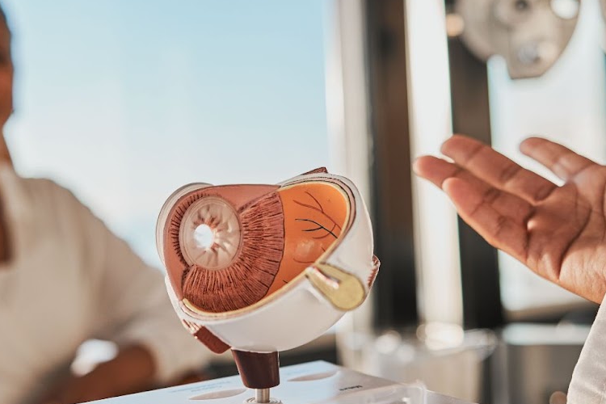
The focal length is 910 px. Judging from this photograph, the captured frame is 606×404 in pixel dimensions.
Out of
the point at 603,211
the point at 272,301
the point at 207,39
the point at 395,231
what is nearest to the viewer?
the point at 272,301

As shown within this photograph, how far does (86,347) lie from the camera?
112cm

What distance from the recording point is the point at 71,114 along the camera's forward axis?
149cm

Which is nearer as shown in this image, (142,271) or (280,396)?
(280,396)

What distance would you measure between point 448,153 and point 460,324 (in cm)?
92

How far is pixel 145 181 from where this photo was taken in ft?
5.09

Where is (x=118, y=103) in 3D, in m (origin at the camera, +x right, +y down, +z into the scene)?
(-0.32, -0.17, 1.56)

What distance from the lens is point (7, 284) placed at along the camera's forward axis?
1.00 meters

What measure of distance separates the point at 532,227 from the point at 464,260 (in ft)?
2.87

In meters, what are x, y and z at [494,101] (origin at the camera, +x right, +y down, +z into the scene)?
(0.30, -0.16, 1.46)

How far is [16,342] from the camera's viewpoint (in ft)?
3.21

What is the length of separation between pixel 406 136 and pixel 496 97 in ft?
1.16

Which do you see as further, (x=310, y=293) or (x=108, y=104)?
(x=108, y=104)

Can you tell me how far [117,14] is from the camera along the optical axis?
1.55m

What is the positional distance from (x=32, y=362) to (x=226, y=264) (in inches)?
26.3

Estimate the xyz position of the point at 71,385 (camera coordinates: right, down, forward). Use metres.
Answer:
(-0.24, 0.19, 0.95)

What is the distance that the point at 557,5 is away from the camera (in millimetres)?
1123

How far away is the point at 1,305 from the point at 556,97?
1.34 metres

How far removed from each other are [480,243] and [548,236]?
2.84 feet

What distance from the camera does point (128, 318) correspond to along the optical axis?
3.56 ft

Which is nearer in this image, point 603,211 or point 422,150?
point 603,211

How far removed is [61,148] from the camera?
1.47 meters

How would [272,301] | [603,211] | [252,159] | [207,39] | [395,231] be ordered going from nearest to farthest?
[272,301] → [603,211] → [252,159] → [395,231] → [207,39]
